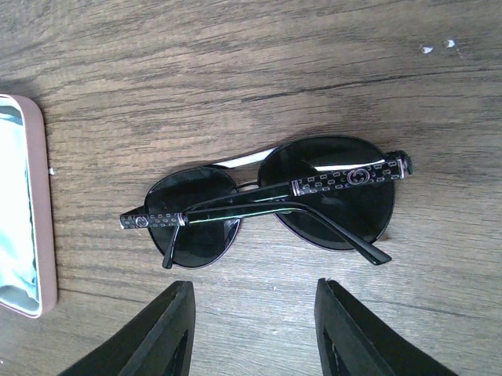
1. What's the camera's distance to the pink case at column 32, row 117?
about 19.7cm
2. Relative to the gripper, how far over to the left or right is the pink case at column 32, row 117?
left by 14.4cm
3. What's the horizontal offset of the light blue cloth at column 18, row 270 from the tool tip in this view?
left by 19.3cm
4. Homework: in the wrist camera image, how far above or below the gripper axis is the pink case at column 32, row 117?
up by 3.0cm
